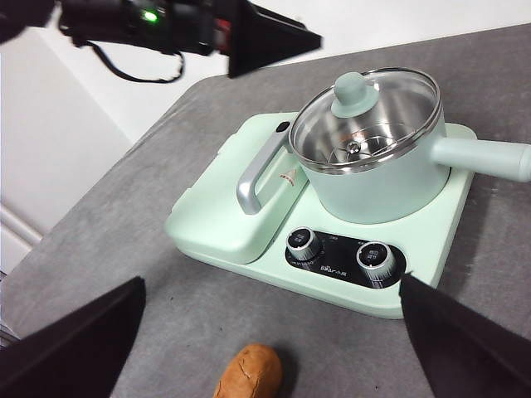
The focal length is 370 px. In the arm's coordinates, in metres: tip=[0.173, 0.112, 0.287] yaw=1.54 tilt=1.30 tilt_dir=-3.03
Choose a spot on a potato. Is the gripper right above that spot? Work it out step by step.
Potato: at (253, 373)
Where the gripper would land: below the picture
Offset right in the picture ≈ -0.128 m
Offset up in the picture ≈ 0.095 m
Picture right, in the arm's axes = (cos(yaw), sin(yaw)) = (cos(1.54), sin(1.54)) = (0.031, 1.000)
Picture up, in the arm's axes = (-sin(yaw), cos(yaw)) = (-1.000, 0.031)
Move = offset right × picture right + offset up × picture up = -0.128 × (0.031, 1.000) + 0.095 × (-1.000, 0.031) = (-0.099, -0.125) m
Goal = tip + move = (0.173, 0.112) + (-0.099, -0.125) = (0.074, -0.013) m
Length of the move = √((-0.099)² + (-0.125)²) = 0.159 m
Lined up (within 0.02 m)? 0.159 ≥ 0.02, so no
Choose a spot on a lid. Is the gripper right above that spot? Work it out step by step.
Lid: at (366, 120)
Where the gripper would land: below the picture
Offset right in the picture ≈ 0.051 m
Offset up in the picture ≈ 0.277 m
Picture right, in the arm's axes = (cos(yaw), sin(yaw)) = (cos(1.54), sin(1.54)) = (0.031, 1.000)
Picture up, in the arm's axes = (-sin(yaw), cos(yaw)) = (-1.000, 0.031)
Move = offset right × picture right + offset up × picture up = 0.051 × (0.031, 1.000) + 0.277 × (-1.000, 0.031) = (-0.275, 0.060) m
Goal = tip + move = (0.173, 0.112) + (-0.275, 0.060) = (-0.102, 0.172) m
Length of the move = √((-0.275)² + 0.060²) = 0.281 m
Lined up (within 0.02 m)? 0.281 ≥ 0.02, so no
